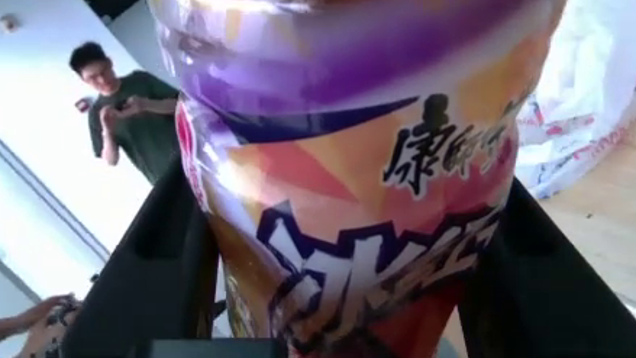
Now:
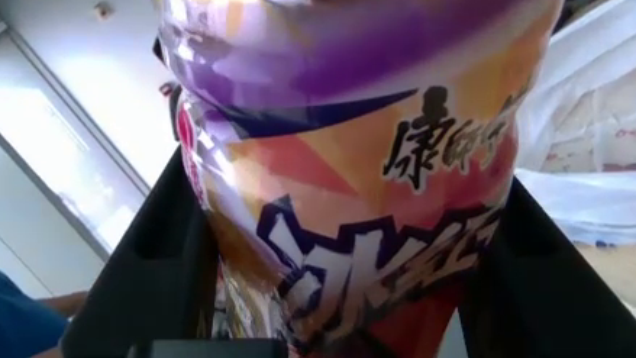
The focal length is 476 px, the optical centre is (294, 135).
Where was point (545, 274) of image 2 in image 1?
on the gripper
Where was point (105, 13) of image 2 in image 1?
[12, 26]
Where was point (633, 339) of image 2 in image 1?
on the gripper
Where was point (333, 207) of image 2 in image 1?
moved
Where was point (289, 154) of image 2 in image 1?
moved
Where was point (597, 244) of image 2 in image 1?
hidden
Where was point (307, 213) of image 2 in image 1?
moved
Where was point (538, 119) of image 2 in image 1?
hidden
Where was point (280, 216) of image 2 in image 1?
on the gripper
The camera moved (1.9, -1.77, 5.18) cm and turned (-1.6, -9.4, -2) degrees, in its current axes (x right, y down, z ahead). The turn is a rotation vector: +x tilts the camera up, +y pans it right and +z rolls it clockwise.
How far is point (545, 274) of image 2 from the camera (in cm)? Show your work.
Same point in image 1: it moves with the camera, so can't triangulate
Depth ≈ 7.6 cm
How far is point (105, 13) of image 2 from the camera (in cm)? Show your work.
Same point in image 1: (12, 26)
Lens distortion: small
With the camera's turn undone = (12, 26) rotated by (1.6, 9.4, 2) degrees = (111, 13)
Disparity in x = 111 - 105 = 6 px, too small to triangulate
Depth ≈ 346.5 cm
